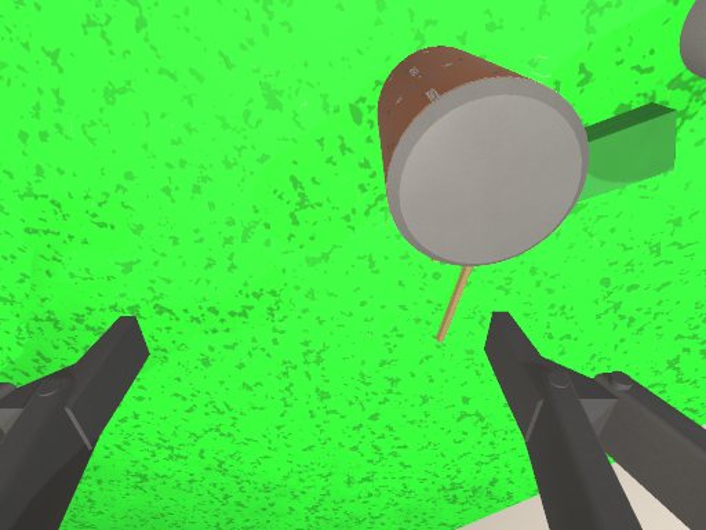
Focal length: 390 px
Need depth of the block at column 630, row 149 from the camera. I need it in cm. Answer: Approximately 21.7 centimeters.
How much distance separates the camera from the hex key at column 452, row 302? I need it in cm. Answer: Estimated at 30.0 centimeters.
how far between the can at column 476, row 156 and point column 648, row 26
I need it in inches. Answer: Approximately 6.7 inches.
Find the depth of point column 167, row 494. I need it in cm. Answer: 49.2 centimeters or so.
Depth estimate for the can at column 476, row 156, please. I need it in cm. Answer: 12.1 centimeters.
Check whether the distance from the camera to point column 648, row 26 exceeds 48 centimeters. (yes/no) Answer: No
